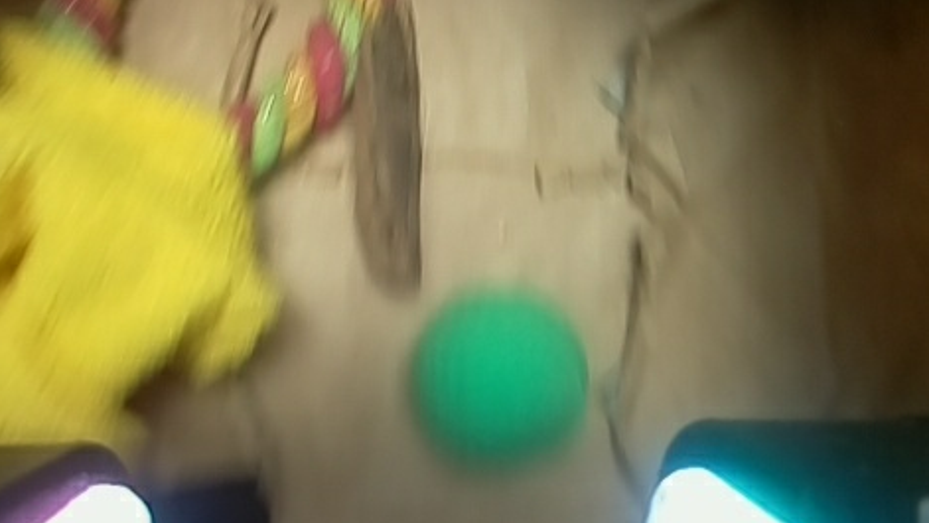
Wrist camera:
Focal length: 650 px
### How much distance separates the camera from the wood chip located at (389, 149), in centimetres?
Roughly 16.2 centimetres

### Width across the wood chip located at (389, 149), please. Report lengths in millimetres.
Roughly 18 millimetres

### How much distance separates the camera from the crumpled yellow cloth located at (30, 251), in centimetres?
Roughly 11.1 centimetres

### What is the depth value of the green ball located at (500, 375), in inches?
Roughly 5.6 inches

